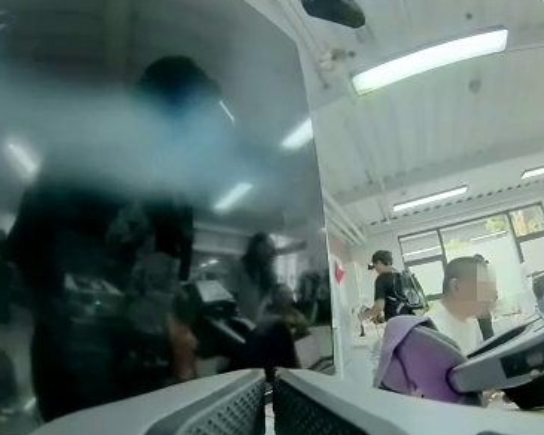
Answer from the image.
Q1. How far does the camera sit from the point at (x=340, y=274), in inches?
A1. 69.5in.

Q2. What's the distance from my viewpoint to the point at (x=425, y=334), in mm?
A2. 174mm.

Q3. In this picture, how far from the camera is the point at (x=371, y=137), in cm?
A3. 264.6cm.

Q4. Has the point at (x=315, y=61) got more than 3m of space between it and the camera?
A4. No.

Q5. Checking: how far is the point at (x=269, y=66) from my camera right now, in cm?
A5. 40.7cm.

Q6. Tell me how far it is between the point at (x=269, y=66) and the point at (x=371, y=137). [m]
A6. 2.650m.

